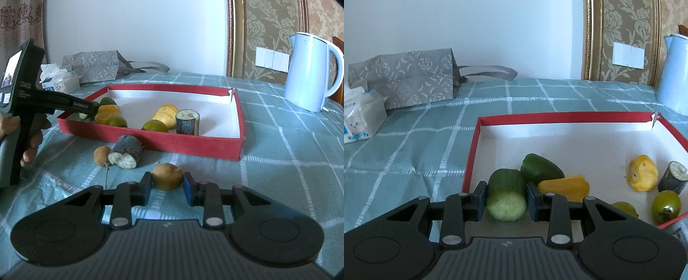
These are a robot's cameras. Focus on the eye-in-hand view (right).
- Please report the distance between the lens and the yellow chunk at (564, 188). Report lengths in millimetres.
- 149 millimetres
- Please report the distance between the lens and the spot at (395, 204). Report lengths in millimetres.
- 161 millimetres
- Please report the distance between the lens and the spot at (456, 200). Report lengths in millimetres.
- 90 millimetres
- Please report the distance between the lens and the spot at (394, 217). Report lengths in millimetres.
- 69 millimetres
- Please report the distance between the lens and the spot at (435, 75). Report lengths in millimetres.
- 375 millimetres
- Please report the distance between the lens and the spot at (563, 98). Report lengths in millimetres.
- 401 millimetres
